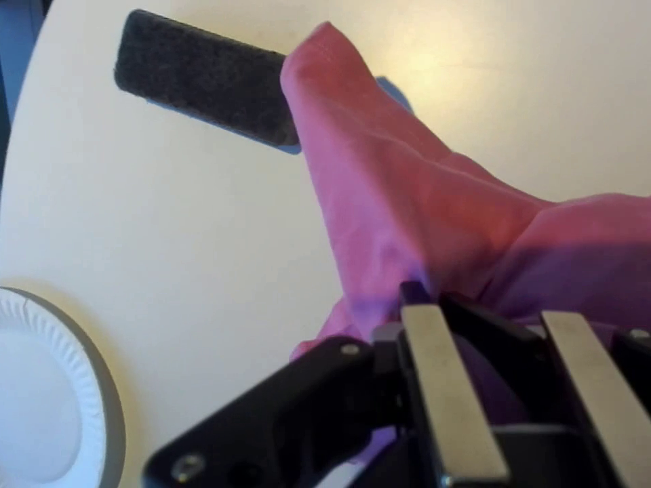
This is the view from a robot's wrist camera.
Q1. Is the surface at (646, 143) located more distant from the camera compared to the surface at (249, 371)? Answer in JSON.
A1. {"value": false}

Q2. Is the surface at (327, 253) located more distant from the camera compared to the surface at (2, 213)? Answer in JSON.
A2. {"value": false}

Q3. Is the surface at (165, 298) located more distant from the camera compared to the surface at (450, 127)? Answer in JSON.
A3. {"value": true}

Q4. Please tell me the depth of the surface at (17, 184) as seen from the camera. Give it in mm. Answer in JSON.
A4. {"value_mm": 413}

